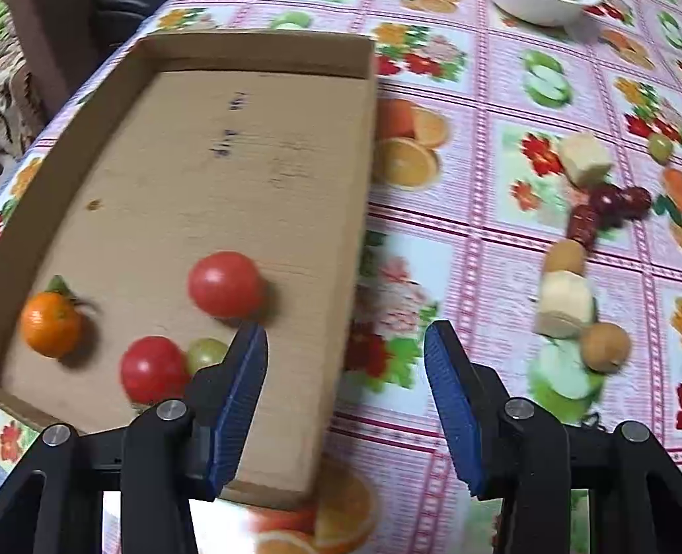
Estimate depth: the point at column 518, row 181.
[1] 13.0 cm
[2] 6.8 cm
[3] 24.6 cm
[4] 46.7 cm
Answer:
3
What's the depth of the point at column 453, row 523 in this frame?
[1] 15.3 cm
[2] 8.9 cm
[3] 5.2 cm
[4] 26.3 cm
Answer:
1
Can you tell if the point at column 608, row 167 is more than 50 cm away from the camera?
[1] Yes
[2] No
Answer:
2
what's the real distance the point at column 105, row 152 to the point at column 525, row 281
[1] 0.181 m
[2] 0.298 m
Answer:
2
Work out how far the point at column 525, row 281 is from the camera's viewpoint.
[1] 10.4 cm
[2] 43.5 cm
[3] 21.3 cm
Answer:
3
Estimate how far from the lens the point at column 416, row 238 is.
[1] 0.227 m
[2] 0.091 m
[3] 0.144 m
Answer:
1
